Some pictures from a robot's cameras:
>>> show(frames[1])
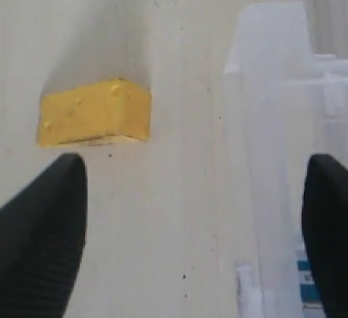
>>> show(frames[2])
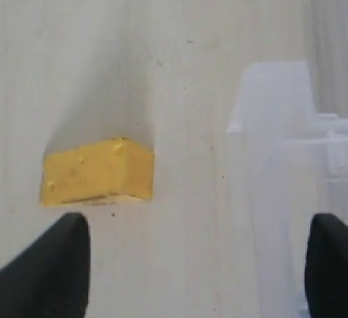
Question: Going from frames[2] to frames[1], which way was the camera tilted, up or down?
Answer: down

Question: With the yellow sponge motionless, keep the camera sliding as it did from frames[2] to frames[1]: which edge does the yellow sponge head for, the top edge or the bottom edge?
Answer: the top edge

